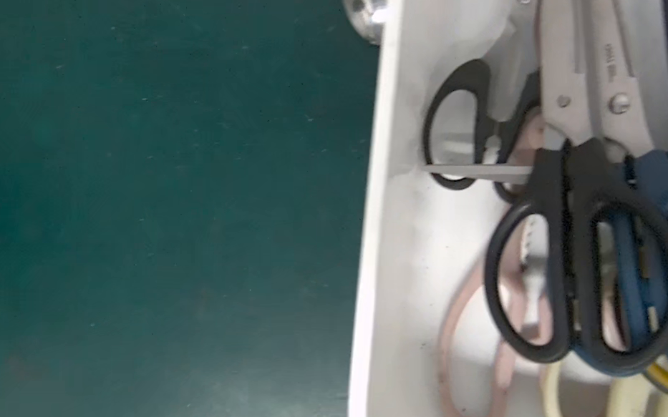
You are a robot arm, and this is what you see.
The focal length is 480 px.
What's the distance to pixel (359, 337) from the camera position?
Roughly 16.0 cm from the viewpoint.
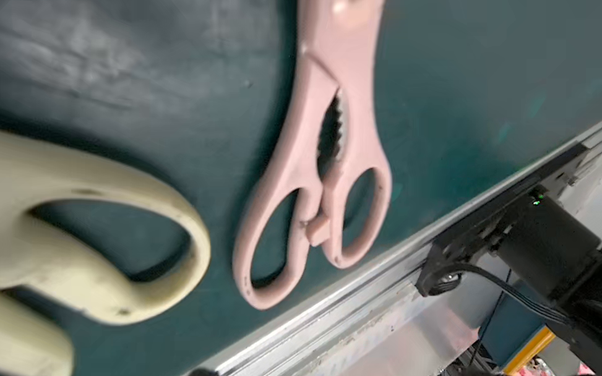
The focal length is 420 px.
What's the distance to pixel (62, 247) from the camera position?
Roughly 10.2 cm from the viewpoint.
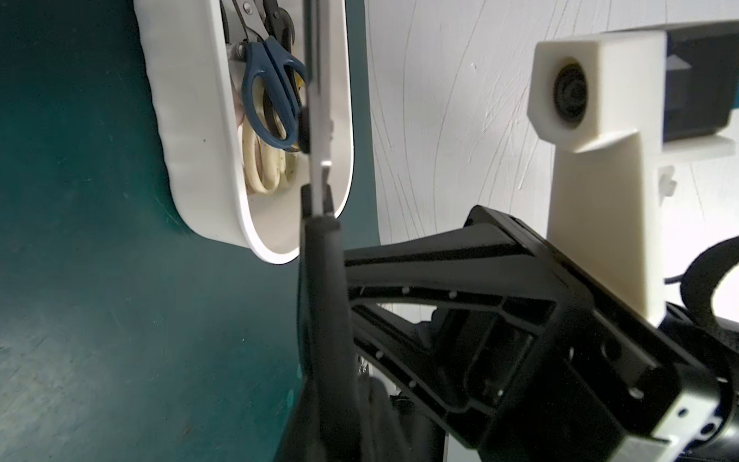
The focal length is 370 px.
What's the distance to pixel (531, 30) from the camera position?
Roughly 49.9 cm from the viewpoint.
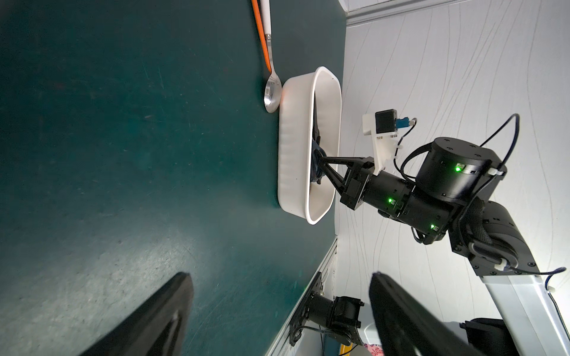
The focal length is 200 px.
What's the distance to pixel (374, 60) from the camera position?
Roughly 62.6 cm from the viewpoint.
